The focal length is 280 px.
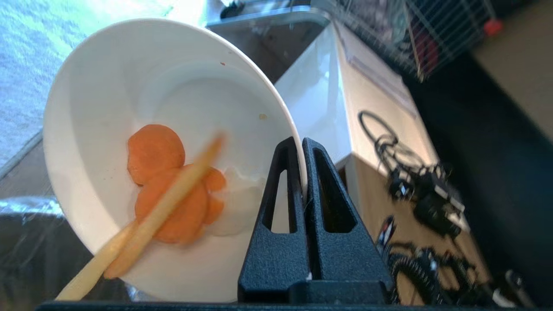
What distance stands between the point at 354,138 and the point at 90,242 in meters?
0.428

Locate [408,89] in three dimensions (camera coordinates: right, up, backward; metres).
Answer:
(0.441, 0.231, -0.934)

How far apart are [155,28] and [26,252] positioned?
0.282m

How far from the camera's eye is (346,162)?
1.550 ft

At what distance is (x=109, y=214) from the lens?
15.7 cm

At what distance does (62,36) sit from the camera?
65.1 centimetres

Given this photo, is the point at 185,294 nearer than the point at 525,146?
Yes

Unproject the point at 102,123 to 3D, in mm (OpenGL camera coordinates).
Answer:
(-98, 19, -153)

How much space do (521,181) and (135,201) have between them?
32.22 inches

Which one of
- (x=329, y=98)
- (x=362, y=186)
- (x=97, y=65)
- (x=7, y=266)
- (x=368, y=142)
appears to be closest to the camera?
(x=97, y=65)

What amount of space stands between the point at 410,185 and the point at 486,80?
0.553m

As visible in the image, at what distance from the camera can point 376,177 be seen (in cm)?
46.8

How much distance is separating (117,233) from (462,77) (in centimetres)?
100.8

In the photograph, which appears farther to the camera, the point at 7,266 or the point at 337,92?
the point at 337,92

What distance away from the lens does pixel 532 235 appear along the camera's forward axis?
1.923 ft

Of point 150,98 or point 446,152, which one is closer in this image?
point 150,98

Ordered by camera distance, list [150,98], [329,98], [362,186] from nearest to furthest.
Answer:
[150,98]
[362,186]
[329,98]

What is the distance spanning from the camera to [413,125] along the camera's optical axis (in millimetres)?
741

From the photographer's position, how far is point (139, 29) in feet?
0.381

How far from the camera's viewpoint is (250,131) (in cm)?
15.1

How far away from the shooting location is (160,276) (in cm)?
15.0

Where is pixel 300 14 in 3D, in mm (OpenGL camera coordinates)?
(64, 414, -796)

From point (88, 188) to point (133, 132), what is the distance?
0.040m
